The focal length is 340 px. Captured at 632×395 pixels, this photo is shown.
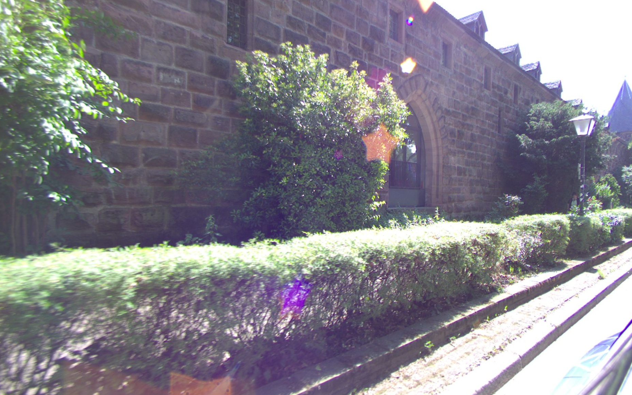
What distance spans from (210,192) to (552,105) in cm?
2022

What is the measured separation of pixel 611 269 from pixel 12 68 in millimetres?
9527

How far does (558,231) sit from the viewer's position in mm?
6266

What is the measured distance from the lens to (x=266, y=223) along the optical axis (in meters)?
7.57

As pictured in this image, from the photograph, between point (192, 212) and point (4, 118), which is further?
point (192, 212)

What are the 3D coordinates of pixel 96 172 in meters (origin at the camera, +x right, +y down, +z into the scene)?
(-3.36, -0.37, 5.15)

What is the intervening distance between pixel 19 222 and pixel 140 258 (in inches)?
78.2

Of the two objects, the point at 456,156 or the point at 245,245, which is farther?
the point at 456,156

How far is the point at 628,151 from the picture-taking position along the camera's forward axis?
48.8 metres

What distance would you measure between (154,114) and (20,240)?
10.5 ft

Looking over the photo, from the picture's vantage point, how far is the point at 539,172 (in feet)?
55.8

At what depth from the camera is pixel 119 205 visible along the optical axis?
6523mm

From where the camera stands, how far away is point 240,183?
8247 millimetres

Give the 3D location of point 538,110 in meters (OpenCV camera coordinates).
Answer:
(12.73, -4.81, 19.61)

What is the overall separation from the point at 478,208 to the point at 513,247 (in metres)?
12.7

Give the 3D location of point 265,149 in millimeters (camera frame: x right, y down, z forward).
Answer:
(-1123, -1022, 7518)

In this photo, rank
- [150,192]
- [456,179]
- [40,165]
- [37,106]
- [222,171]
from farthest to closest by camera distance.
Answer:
[456,179] > [222,171] > [150,192] > [40,165] > [37,106]

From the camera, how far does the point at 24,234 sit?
4.74 m

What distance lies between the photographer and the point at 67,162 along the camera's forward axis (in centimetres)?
593

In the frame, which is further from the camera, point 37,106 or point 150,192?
point 150,192

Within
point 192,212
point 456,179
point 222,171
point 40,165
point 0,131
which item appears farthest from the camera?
point 456,179

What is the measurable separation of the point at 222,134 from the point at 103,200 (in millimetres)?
2827

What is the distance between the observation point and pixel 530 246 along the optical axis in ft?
18.5
